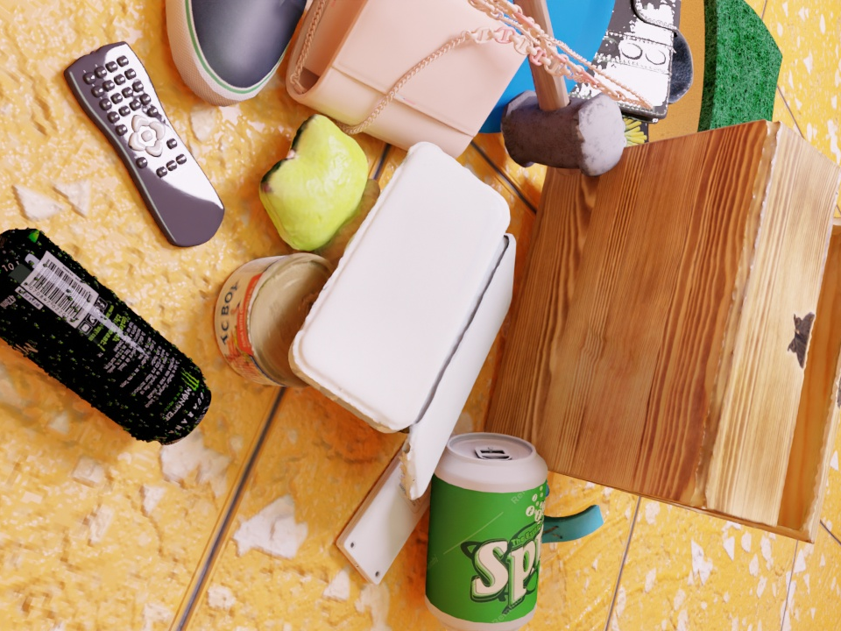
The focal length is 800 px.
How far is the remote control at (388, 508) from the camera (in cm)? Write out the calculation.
Edge pixels: (402, 450), (337, 547)
Physical span parallel to the image plane: about 9.0 cm
Span in pixels = sqrt((402 - 337)^2 + (547 - 450)^2) = 117 px
Distance from the camera = focal length * physical span / span in pixels = 800 * 9.0 / 117 = 61.5 cm
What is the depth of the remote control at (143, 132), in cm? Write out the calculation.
Edge pixels: (90, 53), (211, 238)
Physical span parallel to the image plane: about 13.0 cm
Span in pixels = sqrt((211 - 90)^2 + (238 - 53)^2) = 221 px
Distance from the camera = focal length * physical span / span in pixels = 800 * 13.0 / 221 = 47.1 cm
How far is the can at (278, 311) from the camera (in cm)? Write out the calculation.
Edge pixels: (272, 256), (272, 385)
Physical span parallel to the image plane: about 8.4 cm
Span in pixels = 385 - 256 = 129 px
Distance from the camera = focal length * physical span / span in pixels = 800 * 8.4 / 129 = 52.1 cm
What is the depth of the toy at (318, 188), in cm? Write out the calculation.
Edge pixels: (356, 141), (283, 241)
Physical span parallel to the image plane: about 8.5 cm
Span in pixels = sqrt((356 - 283)^2 + (241 - 141)^2) = 124 px
Distance from the camera = focal length * physical span / span in pixels = 800 * 8.5 / 124 = 54.8 cm
